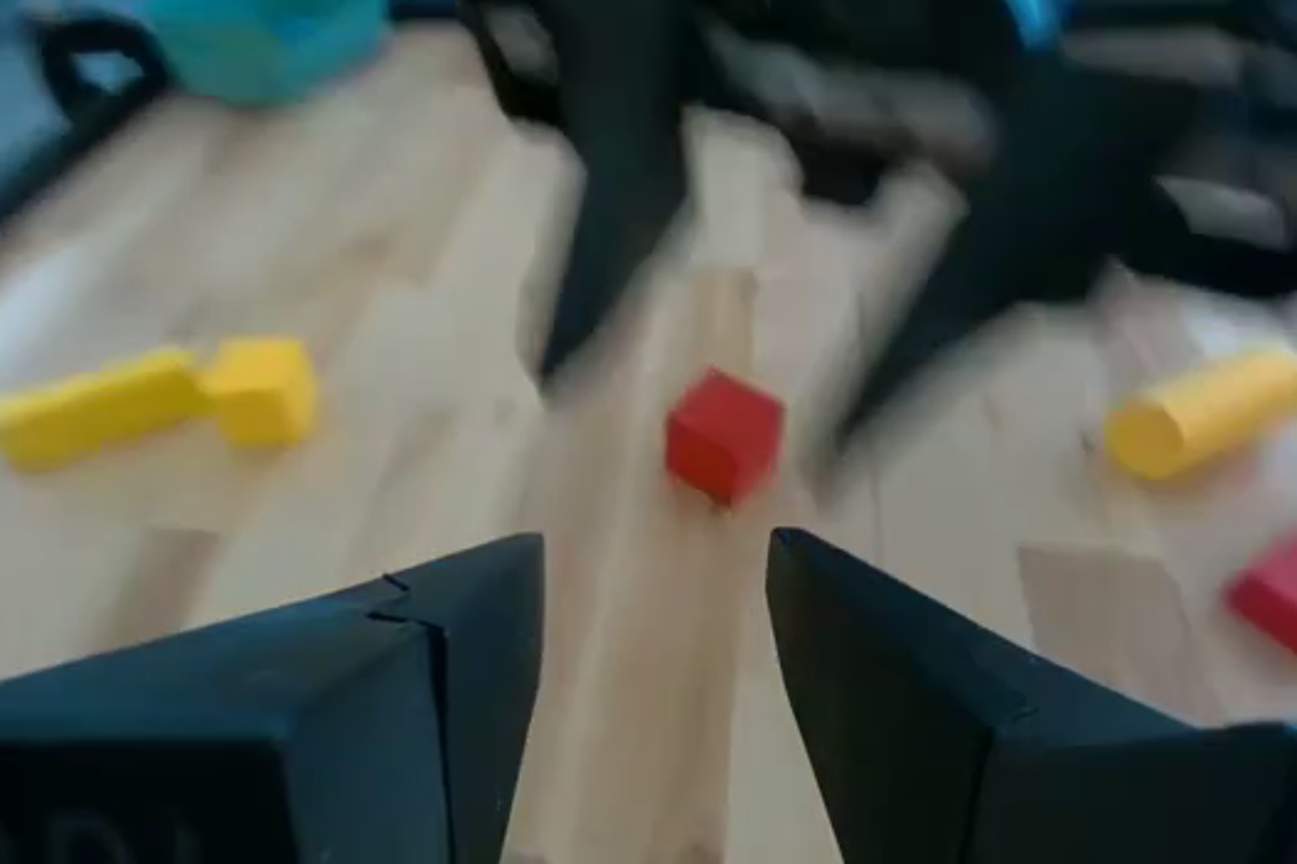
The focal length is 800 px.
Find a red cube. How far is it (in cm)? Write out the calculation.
Location: (724, 422)
Endpoints: (676, 407), (773, 466)
Span in the image = √((773 − 676)² + (466 − 407)²) = 114 px
True span ≈ 4.1 cm
Depth = focal length × true span / span in the image = 800 × 4.1 / 114 = 28.8 cm
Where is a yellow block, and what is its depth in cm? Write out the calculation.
Location: (1209, 409)
Endpoints: (1193, 371), (1225, 451)
Span in the image = √((1225 − 1193)² + (451 − 371)²) = 86 px
True span ≈ 2.9 cm
Depth = focal length × true span / span in the image = 800 × 2.9 / 86 = 27.0 cm
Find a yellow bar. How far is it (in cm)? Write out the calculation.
Location: (57, 422)
Endpoints: (85, 378), (105, 444)
Span in the image = √((105 − 85)² + (444 − 378)²) = 69 px
True span ≈ 2.7 cm
Depth = focal length × true span / span in the image = 800 × 2.7 / 69 = 31.3 cm
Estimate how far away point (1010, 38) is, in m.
0.140
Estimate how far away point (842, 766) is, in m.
0.082
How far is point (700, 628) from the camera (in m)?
0.248
